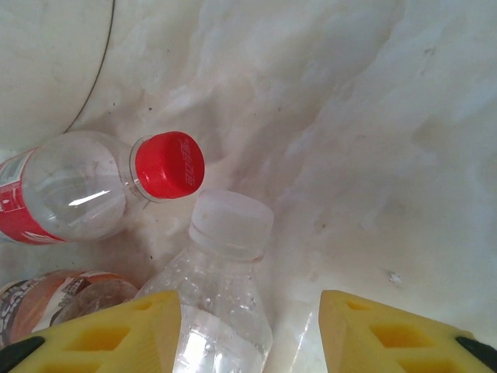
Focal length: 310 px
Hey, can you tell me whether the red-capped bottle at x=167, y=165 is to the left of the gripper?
Yep.

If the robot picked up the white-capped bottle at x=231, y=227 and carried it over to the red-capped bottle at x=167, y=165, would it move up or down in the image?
Up.

